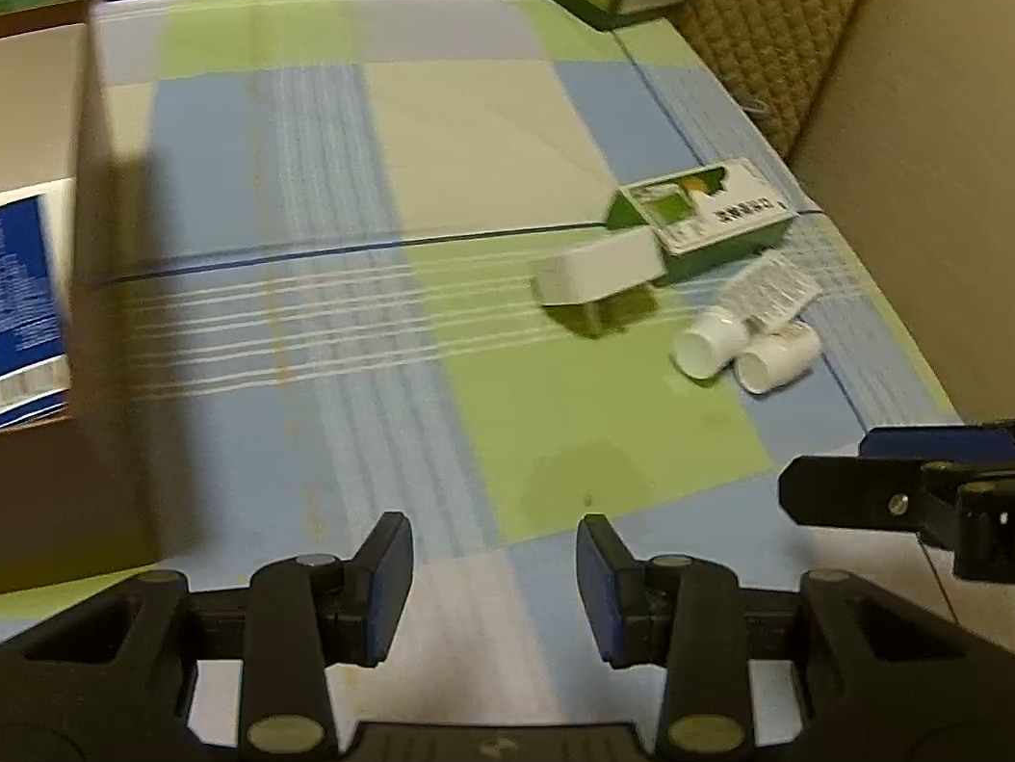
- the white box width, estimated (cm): 2.9
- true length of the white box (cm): 6.7
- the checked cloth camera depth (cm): 43.2
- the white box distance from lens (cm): 34.2
